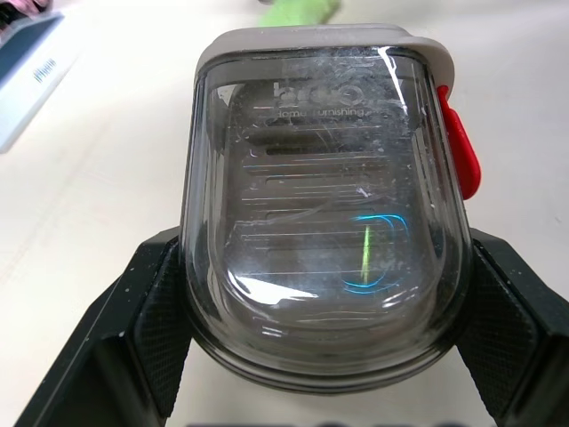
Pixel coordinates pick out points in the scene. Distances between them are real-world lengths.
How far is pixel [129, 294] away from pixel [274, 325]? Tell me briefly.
Straight line: 28 mm.
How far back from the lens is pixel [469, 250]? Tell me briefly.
75 mm, roughly.
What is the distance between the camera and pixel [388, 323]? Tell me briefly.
Roughly 68 mm.
